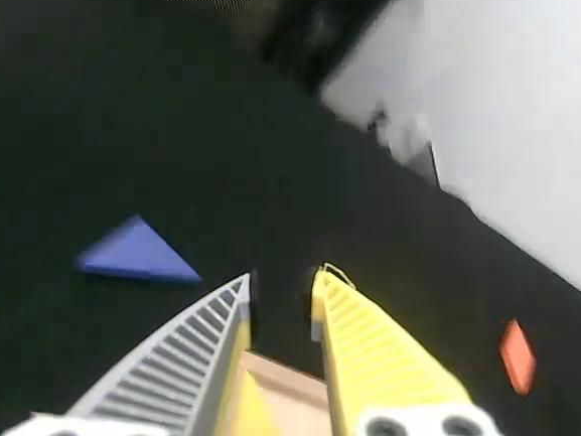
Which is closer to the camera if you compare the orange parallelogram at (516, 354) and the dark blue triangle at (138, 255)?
Looks like the dark blue triangle.
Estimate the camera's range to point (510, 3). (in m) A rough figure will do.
The camera is 0.98 meters from point (510, 3).
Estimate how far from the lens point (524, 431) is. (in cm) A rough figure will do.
About 36 centimeters.
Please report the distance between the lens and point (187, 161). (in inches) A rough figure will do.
Its depth is about 13 inches.
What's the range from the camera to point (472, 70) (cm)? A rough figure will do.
Around 104 centimeters.
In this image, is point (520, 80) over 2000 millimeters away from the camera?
nope
